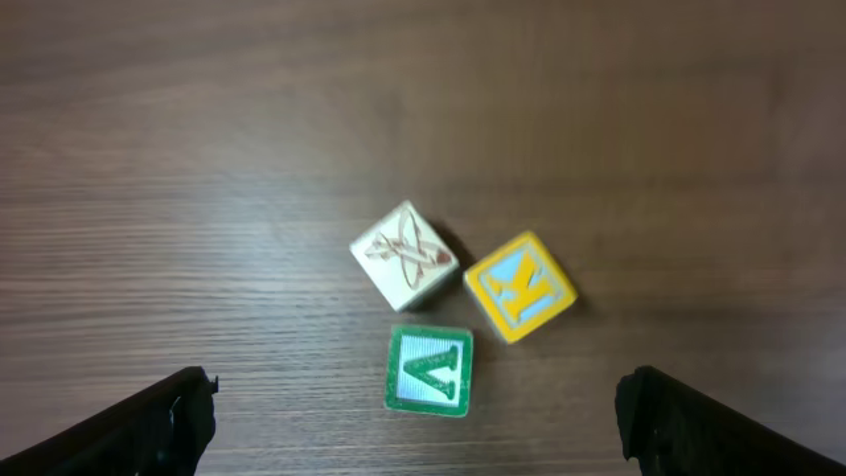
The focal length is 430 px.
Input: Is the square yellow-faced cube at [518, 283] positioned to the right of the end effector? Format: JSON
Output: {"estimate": true}
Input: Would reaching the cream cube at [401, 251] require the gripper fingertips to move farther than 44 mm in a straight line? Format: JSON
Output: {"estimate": true}
